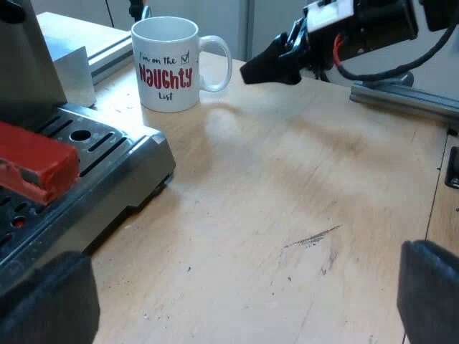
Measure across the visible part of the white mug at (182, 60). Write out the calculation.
Physical size ~ 11.8 cm
Endpoints: (177, 17), (189, 107)
Apparent size = sqrt((189 - 177)**2 + (107 - 17)**2) = 91 px
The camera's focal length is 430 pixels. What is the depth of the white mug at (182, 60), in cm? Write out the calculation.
Distance = focal length * physical size / apparent size = 430 * 11.8 / 91 = 55.8 cm
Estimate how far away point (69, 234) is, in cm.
33.6
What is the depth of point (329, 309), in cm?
34.6
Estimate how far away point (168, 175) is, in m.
0.45
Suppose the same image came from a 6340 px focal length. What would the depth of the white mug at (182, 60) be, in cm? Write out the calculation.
Distance = focal length * physical size / apparent size = 6340 * 11.8 / 91 = 822.1 cm
